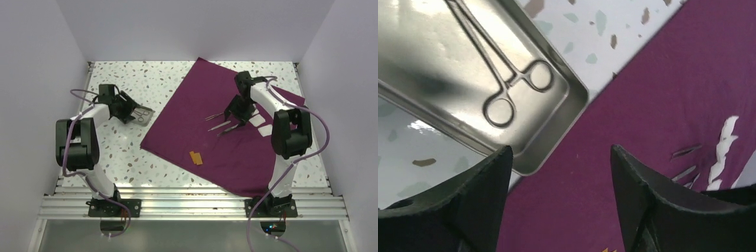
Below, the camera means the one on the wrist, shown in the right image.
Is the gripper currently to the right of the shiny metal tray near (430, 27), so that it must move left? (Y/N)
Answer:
Y.
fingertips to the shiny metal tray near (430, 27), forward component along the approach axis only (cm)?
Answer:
5.6 cm.
